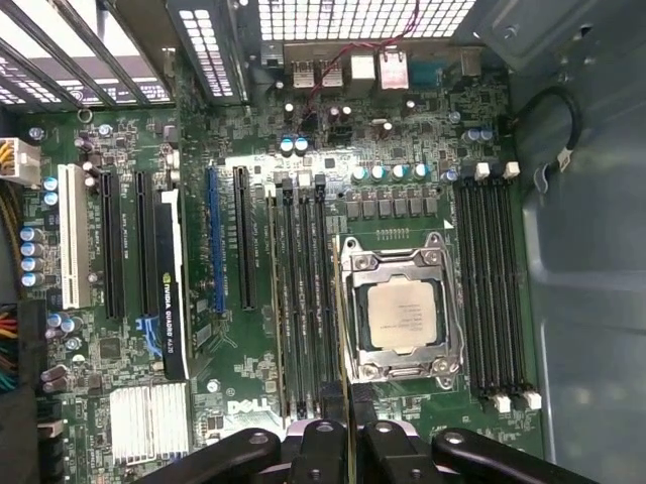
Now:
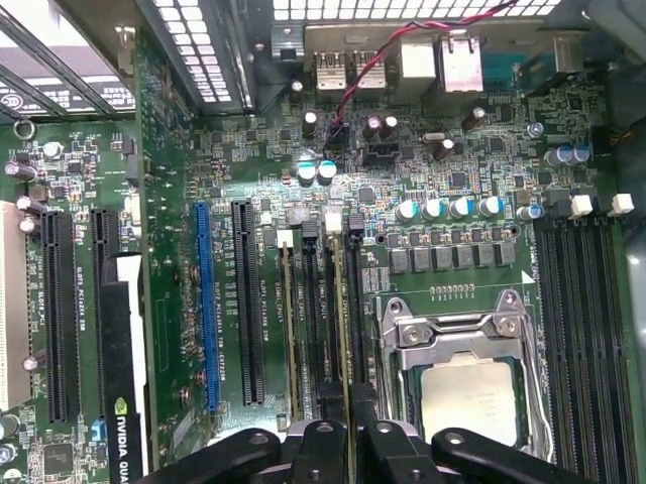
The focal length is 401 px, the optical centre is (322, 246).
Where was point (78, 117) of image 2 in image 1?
[122, 107]
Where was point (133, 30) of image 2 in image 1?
[173, 50]
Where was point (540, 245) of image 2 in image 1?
[457, 200]
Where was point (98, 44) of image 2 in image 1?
[150, 58]
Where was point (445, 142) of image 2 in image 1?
[385, 125]
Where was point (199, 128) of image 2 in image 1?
[209, 115]
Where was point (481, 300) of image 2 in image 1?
[414, 240]
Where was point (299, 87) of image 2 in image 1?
[281, 85]
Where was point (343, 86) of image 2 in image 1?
[312, 85]
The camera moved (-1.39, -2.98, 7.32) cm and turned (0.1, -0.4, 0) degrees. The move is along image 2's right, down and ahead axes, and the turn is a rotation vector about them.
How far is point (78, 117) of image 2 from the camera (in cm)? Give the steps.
Match in image 1: (122, 107)
Lens distortion: small
Corrected for the turn = (122, 107) rotated by (-0.1, 0.4, 0) degrees = (126, 108)
Parallax in x = 126 - 78 = 48 px
Pixels from centre = 126 - 322 = -196 px
Depth = (focal length × move right - pixels from centre × move ahead) / parallax = (401 × (-1.39) - (-196) × 7.32) / 48 = (-557.39 - (-1434.72)) / 48 = 877.33 / 48 = 18.3 cm
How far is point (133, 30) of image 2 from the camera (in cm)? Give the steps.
Match in image 1: (173, 50)
Lens distortion: small
Corrected for the turn = (173, 50) rotated by (-0.1, 0.4, 0) degrees = (176, 51)
Parallax in x = 176 - 133 = 43 px
Pixels from centre = 176 - 322 = -146 px
Depth = (focal length × move right - pixels from centre × move ahead) / parallax = (401 × (-1.39) - (-146) × 7.32) / 43 = (-557.39 - (-1068.72)) / 43 = 511.33 / 43 = 11.9 cm
